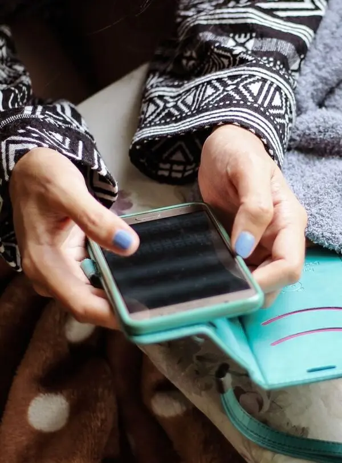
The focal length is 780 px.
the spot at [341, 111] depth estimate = 57.9 cm
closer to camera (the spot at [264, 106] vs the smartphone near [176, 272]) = the smartphone near [176, 272]
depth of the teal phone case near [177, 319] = 40.9 cm
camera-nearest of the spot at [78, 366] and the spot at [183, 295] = the spot at [183, 295]
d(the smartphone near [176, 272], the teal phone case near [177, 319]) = 4.4 cm
